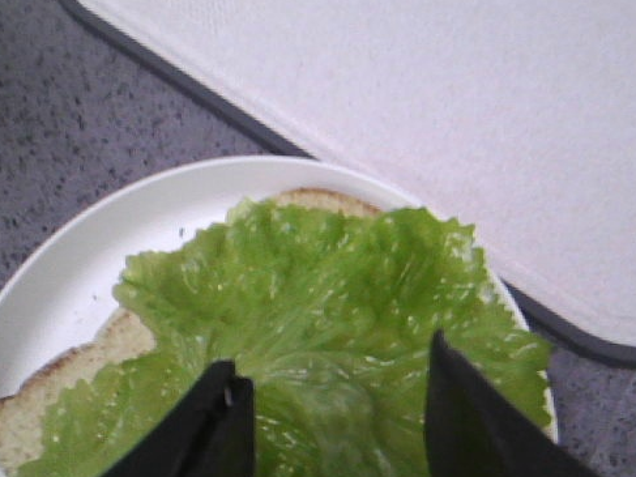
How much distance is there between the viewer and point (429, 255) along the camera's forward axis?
0.660 feet

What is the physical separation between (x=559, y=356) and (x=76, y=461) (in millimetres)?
160

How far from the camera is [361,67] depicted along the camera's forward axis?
0.276 m

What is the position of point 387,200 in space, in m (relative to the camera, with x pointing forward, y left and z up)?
(0.230, -0.025, 0.014)

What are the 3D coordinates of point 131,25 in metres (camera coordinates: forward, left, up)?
(0.281, 0.081, 0.093)

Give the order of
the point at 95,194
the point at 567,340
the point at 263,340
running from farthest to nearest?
the point at 95,194, the point at 567,340, the point at 263,340

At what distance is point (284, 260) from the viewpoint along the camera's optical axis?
0.682ft

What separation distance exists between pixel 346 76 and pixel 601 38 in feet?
0.379

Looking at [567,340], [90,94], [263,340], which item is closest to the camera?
[263,340]

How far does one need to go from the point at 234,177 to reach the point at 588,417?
0.149 metres

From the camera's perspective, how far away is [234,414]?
10.2cm

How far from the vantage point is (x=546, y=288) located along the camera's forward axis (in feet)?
0.762

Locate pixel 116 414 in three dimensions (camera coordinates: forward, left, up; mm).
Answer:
(178, 55, -48)

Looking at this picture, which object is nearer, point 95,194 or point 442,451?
point 442,451

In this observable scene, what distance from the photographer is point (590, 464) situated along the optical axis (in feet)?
0.698

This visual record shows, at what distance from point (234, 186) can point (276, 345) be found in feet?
0.245

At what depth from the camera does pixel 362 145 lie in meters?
0.258

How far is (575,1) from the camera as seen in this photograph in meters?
0.294

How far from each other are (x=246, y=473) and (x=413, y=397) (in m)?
0.079

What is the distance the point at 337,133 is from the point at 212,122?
0.053 meters

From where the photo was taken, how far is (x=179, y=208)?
239 millimetres

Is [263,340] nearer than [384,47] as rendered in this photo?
Yes

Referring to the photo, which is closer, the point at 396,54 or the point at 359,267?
the point at 359,267
